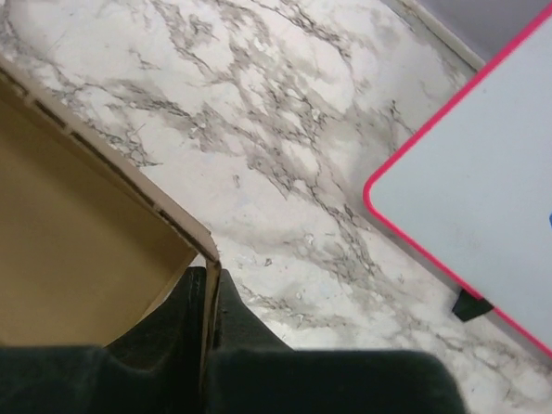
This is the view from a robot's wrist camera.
To line up with the gripper, the cardboard located at (10, 241) must be moved to the right in this image.
In image terms, to be aligned with the gripper, the whiteboard located at (492, 190) must travel to the left.
